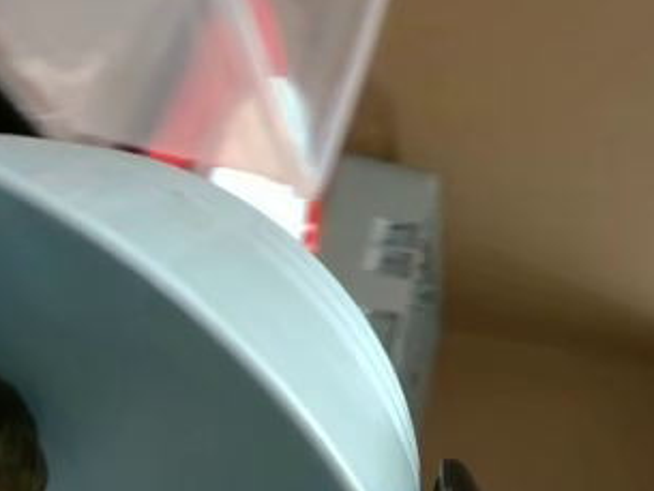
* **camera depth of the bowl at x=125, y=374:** 13.1cm
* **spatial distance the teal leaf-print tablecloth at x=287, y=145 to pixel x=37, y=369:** teal leaf-print tablecloth not visible
